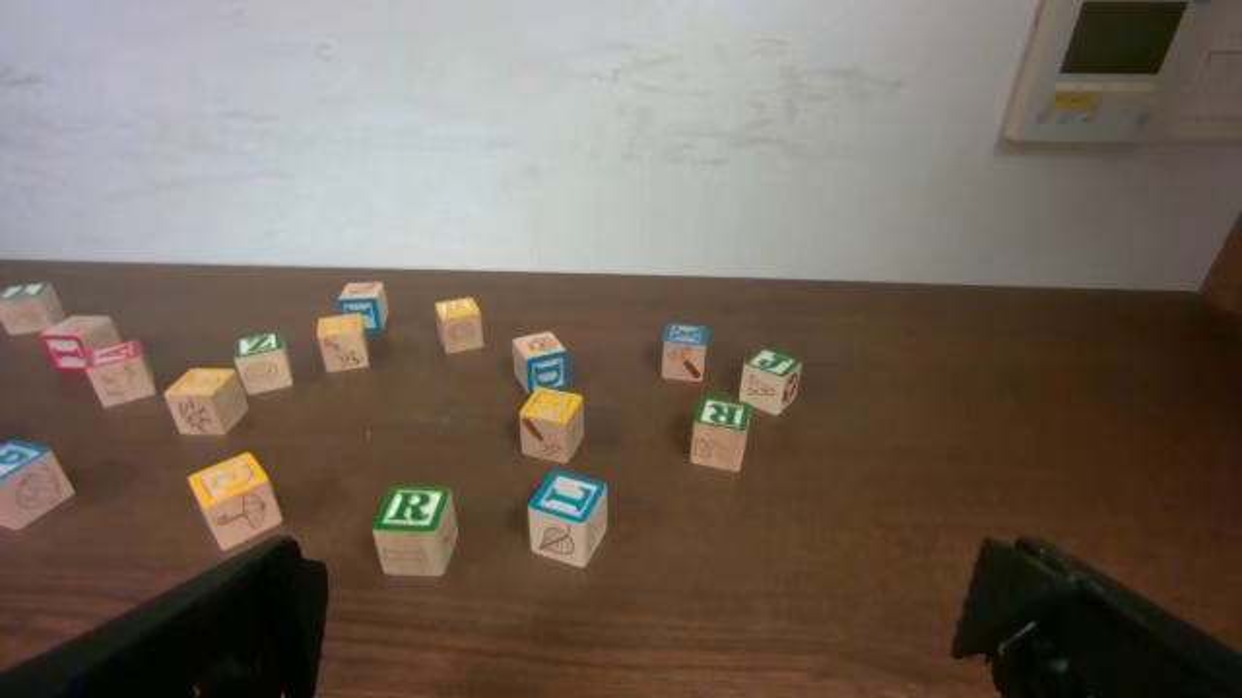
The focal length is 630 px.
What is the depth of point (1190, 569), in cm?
32.7
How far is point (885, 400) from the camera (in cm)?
46.0
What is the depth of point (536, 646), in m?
0.279
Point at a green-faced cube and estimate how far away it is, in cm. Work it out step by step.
Position in the image: (416, 522)
Edges: (415, 485), (415, 574)
Size in pixels = 574 − 485 = 89 px
Real size ≈ 4.3 cm
Distance = focal length × real size ÷ size in pixels = 630 × 4.3 ÷ 89 = 30.4 cm
